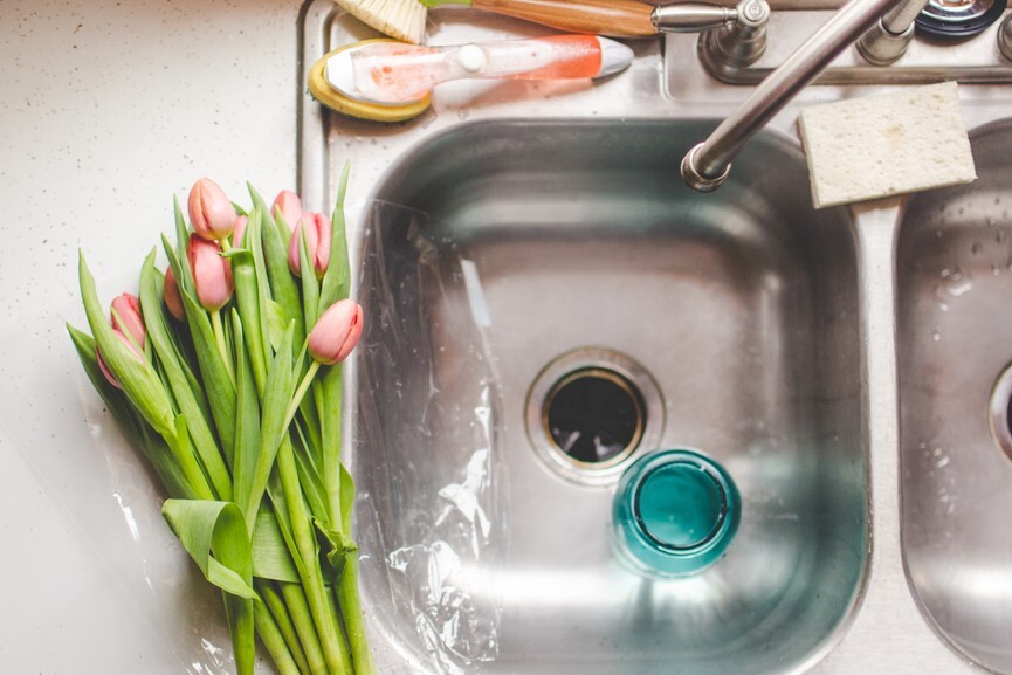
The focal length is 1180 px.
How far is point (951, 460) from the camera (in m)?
0.940
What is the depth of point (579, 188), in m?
0.970
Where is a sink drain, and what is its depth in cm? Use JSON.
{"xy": [593, 414], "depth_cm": 98.6}
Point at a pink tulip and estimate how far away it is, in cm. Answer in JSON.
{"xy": [210, 273], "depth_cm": 75.4}
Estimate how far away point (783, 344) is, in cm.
96.7
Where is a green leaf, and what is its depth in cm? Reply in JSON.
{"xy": [180, 381], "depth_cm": 75.7}
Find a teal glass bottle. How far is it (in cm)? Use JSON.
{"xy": [674, 514], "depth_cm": 93.1}
